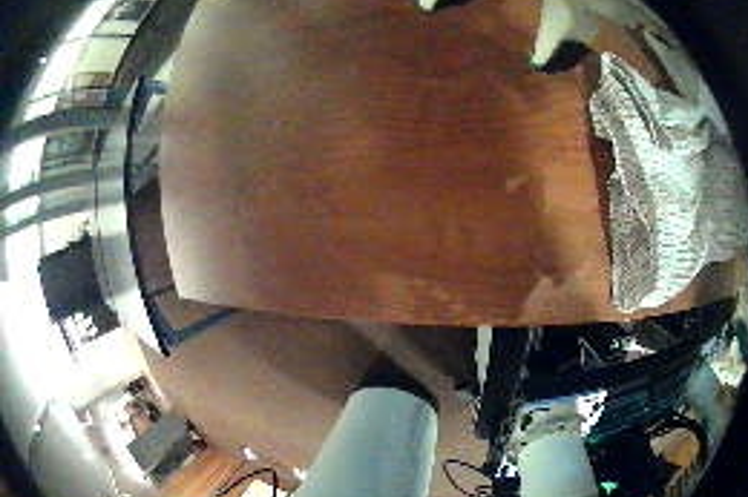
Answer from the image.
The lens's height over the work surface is 14 cm.
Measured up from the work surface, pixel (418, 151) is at 0 cm.
